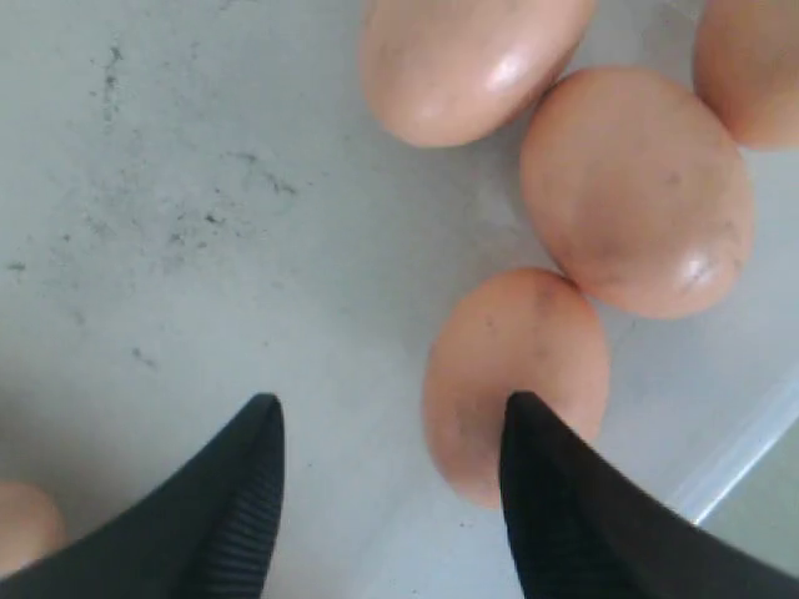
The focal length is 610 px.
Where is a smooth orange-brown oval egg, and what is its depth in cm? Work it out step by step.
Position in the image: (451, 69)
Edges: (362, 73), (559, 73)
Size in pixels = 559 - 362 = 197 px
Actual size ≈ 4.1 cm
Depth = focal length · actual size / size in pixels = 610 · 4.1 / 197 = 12.7 cm
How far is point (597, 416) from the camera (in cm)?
13.4
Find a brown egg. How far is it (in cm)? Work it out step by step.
Position in the image: (637, 186)
Edges: (546, 99), (732, 285)
Size in pixels = √((732 - 546)² + (285 - 99)²) = 263 px
Actual size ≈ 5.3 cm
Depth = focal length · actual size / size in pixels = 610 · 5.3 / 263 = 12.3 cm
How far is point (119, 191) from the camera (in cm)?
17.1
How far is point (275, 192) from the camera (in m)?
0.167
